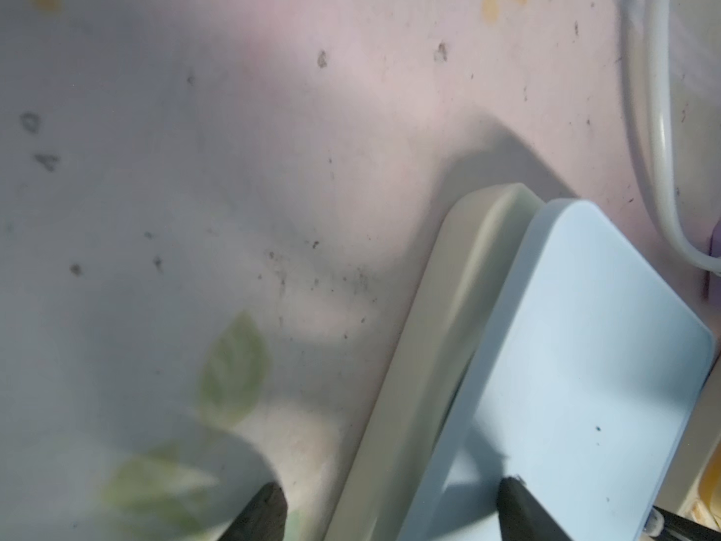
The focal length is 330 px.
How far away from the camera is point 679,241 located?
15.0cm

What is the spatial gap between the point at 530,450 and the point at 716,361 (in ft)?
0.766

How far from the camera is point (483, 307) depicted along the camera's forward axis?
0.293 feet

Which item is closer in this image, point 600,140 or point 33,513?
point 33,513

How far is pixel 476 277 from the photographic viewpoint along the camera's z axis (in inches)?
3.48

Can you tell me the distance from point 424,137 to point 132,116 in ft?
0.227

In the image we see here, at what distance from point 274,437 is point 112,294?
0.051m

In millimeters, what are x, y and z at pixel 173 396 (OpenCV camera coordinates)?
(-44, 29, 82)

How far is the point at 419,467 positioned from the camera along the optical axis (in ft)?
0.286

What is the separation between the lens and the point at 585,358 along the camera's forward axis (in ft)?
0.307

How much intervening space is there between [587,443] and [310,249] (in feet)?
0.348

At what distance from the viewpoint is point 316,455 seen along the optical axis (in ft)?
0.321

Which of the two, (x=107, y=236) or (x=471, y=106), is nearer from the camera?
(x=107, y=236)

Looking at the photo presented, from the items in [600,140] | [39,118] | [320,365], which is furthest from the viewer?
[600,140]

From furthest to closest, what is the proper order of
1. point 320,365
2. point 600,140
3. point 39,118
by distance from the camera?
1. point 600,140
2. point 320,365
3. point 39,118

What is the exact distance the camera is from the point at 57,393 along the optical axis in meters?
0.074

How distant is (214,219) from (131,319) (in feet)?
0.089

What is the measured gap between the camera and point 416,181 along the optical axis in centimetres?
9.9

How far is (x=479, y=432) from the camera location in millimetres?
81

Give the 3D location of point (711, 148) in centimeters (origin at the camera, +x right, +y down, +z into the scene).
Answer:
(18.5, -6.0, 16.3)

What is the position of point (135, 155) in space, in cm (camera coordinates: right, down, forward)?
(-4.6, -2.2, 7.5)

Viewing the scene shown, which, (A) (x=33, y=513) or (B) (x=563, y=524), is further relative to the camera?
(B) (x=563, y=524)

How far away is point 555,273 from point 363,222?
0.177 ft
